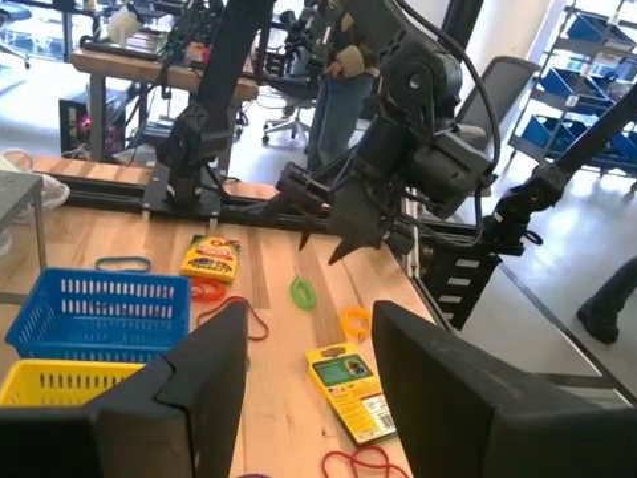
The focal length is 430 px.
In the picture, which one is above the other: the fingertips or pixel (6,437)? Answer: The fingertips.
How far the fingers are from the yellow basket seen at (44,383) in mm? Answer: 325 millimetres.
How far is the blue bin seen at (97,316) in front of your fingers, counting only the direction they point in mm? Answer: 319 millimetres.
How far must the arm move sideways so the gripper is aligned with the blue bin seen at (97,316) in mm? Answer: Left: 208 millimetres.
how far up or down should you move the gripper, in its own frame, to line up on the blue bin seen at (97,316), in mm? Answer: Down: 182 millimetres.
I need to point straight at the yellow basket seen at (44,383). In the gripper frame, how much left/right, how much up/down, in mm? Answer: Left: 200 millimetres and down: 171 millimetres.
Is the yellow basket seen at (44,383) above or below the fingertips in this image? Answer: Below.
